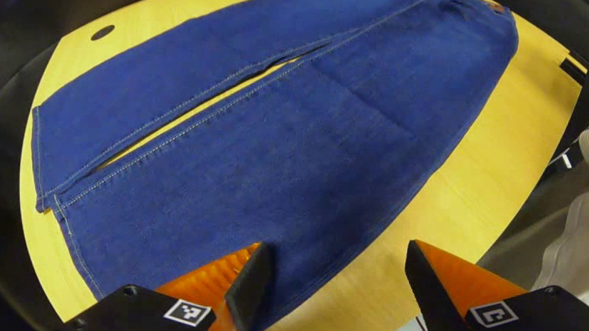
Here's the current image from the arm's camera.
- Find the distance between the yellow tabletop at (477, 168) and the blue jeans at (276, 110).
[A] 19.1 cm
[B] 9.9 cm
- A
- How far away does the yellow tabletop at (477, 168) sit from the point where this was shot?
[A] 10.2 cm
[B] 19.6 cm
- B
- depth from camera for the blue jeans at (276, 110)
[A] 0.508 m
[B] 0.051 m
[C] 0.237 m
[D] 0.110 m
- C
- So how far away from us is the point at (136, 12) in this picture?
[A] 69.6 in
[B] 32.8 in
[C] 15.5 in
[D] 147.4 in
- C
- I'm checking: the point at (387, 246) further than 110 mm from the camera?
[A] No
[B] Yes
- B
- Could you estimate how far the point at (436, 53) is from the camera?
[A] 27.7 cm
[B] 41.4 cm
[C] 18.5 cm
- A
